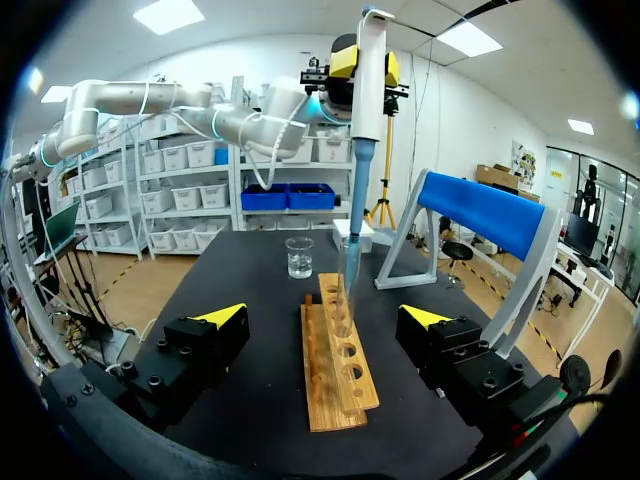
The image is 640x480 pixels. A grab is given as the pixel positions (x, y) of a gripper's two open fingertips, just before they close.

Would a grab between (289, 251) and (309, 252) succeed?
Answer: No

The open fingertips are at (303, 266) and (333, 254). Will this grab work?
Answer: No

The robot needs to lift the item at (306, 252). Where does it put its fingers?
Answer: [[281, 254], [317, 254]]

